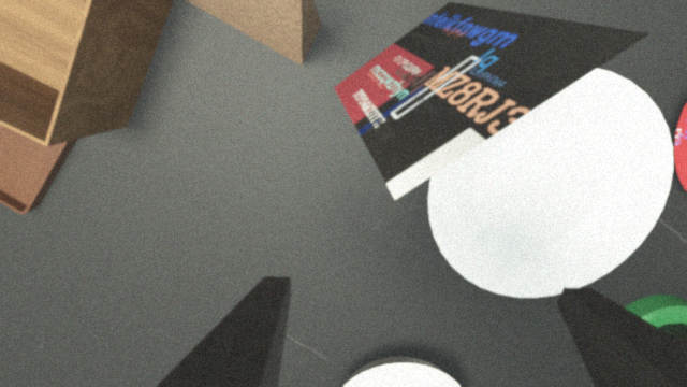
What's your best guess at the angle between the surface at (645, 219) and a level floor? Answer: 22°.
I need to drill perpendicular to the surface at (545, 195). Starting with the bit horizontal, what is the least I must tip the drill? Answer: 90°.
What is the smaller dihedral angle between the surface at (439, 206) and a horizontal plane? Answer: 23°.
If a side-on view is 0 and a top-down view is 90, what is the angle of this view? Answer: 72°.
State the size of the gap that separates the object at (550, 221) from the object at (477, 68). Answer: 23mm.
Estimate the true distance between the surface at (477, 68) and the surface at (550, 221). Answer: 195mm.
